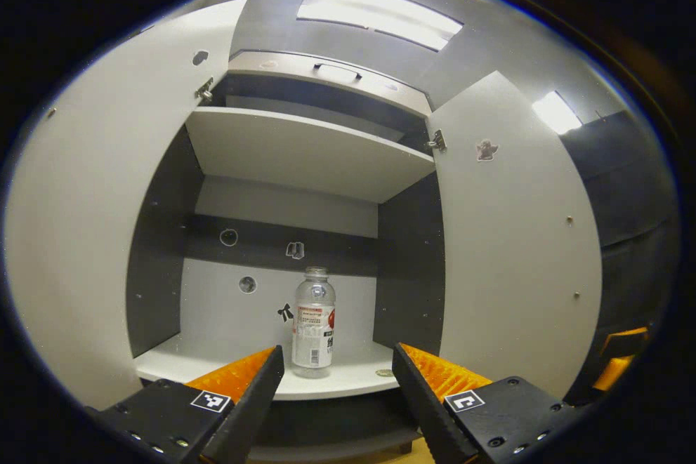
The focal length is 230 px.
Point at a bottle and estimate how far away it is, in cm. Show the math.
Pixel: (314, 321)
Edge pixels: (293, 321), (334, 323)
Span in pixels = sqrt((334 - 293)^2 + (323 - 321)^2) = 41 px
Actual span ≈ 5.6 cm
Distance = focal length * actual span / span in pixels = 230 * 5.6 / 41 = 31.4 cm
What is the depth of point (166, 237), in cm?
28.8
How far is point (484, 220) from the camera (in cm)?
28.9
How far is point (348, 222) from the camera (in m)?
0.572
